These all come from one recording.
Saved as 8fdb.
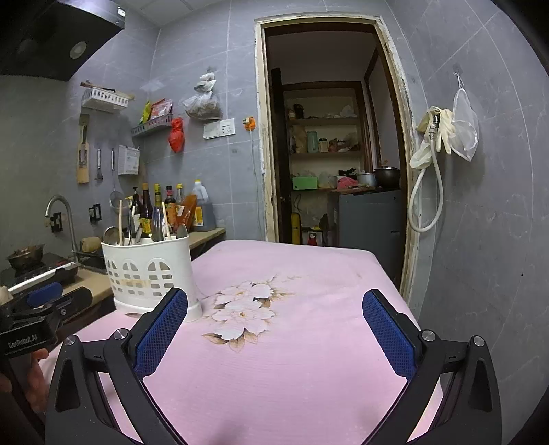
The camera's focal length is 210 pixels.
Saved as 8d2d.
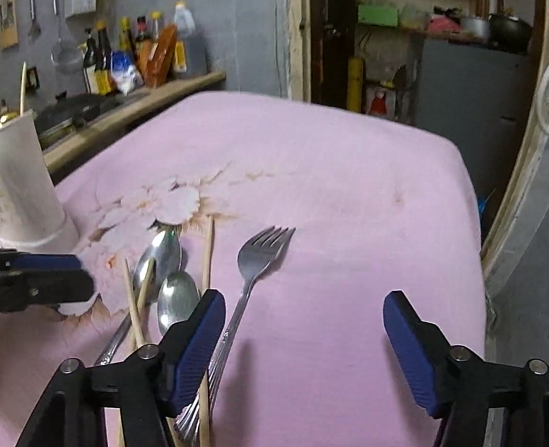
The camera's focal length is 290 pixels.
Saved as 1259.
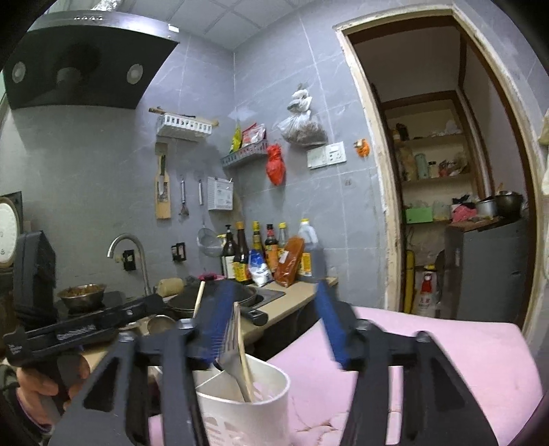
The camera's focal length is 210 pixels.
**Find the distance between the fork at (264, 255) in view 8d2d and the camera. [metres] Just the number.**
0.184

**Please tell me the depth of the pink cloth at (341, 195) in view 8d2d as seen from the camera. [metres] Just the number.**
0.244

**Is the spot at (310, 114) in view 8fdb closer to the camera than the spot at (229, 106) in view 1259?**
no

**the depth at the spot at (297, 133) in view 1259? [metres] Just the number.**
0.800

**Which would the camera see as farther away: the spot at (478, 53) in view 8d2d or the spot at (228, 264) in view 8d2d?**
spot at (478, 53) in view 8d2d

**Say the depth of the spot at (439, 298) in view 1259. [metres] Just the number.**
1.193

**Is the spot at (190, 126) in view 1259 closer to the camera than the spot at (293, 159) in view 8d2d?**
no

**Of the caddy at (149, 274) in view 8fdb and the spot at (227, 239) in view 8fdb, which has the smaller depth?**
caddy at (149, 274) in view 8fdb

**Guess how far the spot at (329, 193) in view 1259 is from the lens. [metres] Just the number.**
0.832

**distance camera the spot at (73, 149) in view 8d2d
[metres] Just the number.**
0.440

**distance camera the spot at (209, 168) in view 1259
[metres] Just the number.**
1.027

